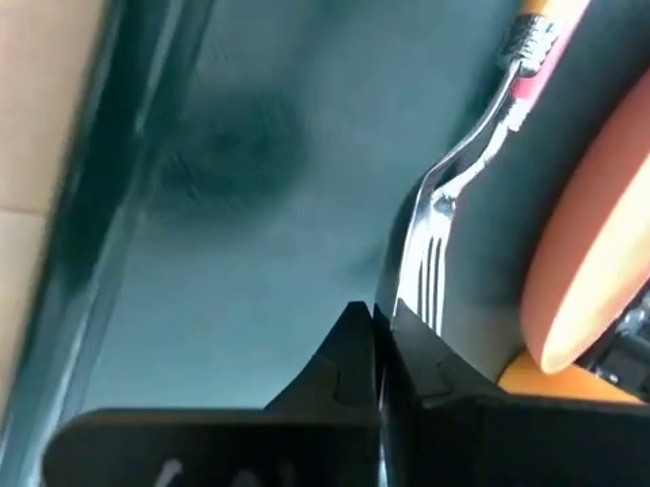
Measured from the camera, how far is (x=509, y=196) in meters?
0.20

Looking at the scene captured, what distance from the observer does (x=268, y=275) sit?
12.6 centimetres

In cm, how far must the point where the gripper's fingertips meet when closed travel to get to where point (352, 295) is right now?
5.2

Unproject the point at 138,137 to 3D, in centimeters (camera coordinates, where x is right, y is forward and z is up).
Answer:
(-3.6, 8.5, 2.1)

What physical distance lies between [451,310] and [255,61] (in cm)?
16.8

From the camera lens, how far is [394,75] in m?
0.12

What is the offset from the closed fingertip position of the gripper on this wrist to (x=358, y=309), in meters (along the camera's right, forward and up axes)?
(-0.002, -0.010, 0.004)

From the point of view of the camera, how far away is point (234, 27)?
88 mm

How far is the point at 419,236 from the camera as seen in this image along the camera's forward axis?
0.525 feet

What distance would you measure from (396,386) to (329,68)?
75 mm

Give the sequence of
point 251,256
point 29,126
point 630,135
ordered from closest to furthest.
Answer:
point 29,126, point 251,256, point 630,135

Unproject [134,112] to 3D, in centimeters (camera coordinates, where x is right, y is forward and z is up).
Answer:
(-3.6, 8.3, 2.5)

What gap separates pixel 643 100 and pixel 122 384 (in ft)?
0.77

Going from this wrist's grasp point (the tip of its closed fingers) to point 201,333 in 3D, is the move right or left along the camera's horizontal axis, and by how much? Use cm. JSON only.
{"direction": "left", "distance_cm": 4.3}

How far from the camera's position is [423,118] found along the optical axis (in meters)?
0.14

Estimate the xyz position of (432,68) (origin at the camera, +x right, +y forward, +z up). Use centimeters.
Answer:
(3.2, 12.9, 5.2)

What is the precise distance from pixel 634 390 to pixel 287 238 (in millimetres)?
566

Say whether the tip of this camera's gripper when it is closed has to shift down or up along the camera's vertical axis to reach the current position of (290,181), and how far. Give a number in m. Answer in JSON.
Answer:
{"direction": "up", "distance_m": 0.036}

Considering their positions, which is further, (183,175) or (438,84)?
(438,84)

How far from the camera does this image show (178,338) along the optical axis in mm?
114

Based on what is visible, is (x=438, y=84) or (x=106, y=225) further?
(x=438, y=84)

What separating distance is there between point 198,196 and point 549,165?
0.18 metres

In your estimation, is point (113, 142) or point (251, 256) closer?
point (113, 142)

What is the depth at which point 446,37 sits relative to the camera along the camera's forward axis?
5.00 inches

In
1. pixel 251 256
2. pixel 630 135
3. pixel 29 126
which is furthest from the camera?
pixel 630 135

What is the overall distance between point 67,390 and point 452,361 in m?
0.08

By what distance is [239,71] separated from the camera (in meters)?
0.09
